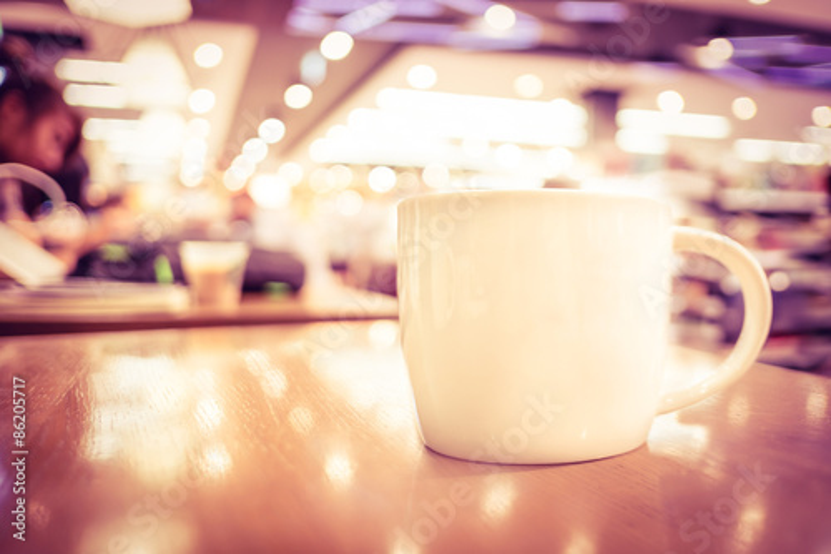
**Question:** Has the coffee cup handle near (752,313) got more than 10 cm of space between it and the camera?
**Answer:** Yes.

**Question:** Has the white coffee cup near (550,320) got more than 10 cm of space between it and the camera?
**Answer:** Yes.

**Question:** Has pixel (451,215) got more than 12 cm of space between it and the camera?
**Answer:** Yes.

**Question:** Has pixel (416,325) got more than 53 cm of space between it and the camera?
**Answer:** No.

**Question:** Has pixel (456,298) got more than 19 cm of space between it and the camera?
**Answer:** Yes.

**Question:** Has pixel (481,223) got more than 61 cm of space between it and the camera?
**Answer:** No.

